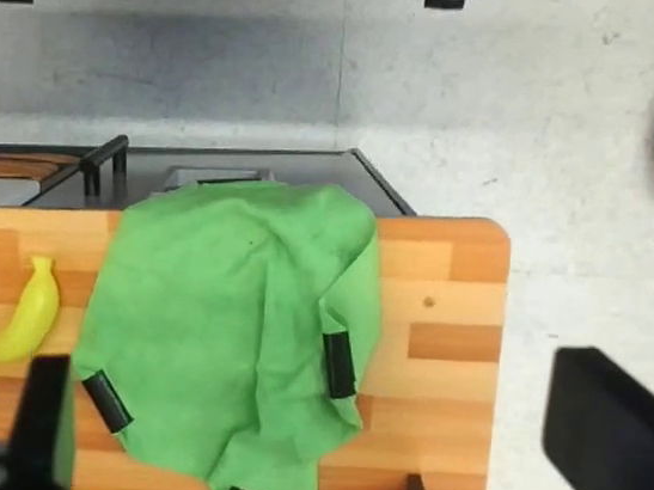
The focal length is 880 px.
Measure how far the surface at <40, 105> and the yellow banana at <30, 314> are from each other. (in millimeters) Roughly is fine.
Looks like 630mm.
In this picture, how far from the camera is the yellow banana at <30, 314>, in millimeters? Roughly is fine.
I'd say 629mm.
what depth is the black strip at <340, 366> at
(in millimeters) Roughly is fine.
That's 623mm.
